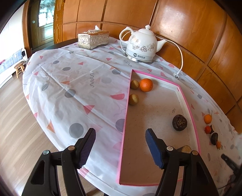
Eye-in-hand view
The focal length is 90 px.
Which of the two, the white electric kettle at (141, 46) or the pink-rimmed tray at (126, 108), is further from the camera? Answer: the white electric kettle
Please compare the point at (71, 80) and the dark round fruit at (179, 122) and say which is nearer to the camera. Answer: the dark round fruit at (179, 122)
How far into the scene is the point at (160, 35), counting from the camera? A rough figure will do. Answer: 369 millimetres
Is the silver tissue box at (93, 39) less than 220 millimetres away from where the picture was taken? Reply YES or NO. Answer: NO
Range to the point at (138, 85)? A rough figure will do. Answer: 244 millimetres
